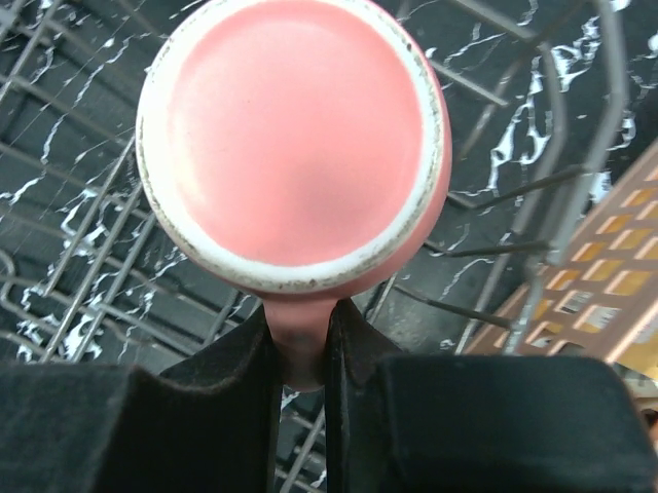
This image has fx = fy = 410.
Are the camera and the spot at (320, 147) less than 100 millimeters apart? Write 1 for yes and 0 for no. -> 1
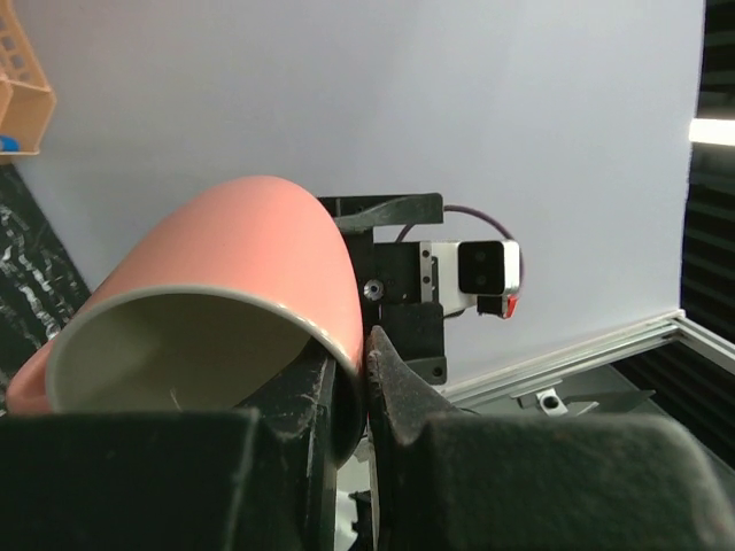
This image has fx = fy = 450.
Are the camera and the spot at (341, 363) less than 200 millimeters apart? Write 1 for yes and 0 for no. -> 1
